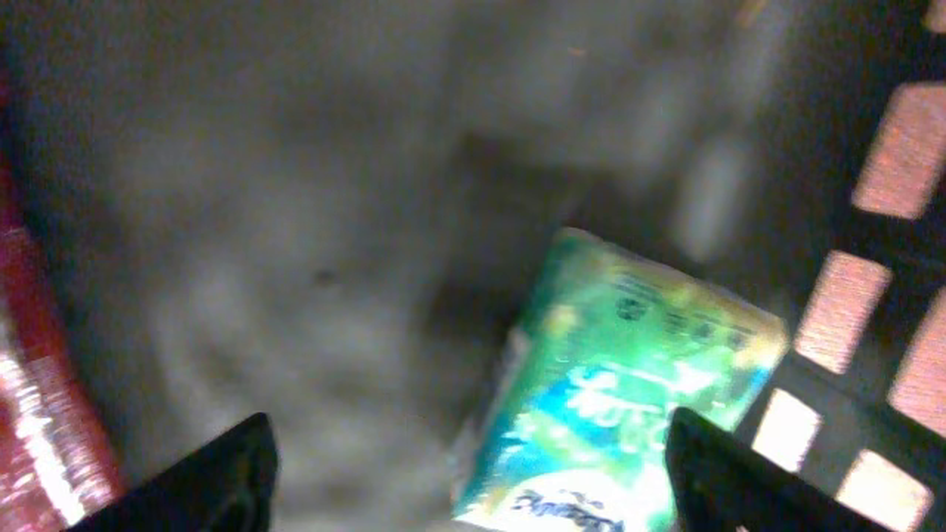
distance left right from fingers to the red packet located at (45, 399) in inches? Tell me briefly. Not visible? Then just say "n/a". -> My estimate is 3.8 inches to the left.
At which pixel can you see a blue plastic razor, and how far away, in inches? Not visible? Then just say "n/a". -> n/a
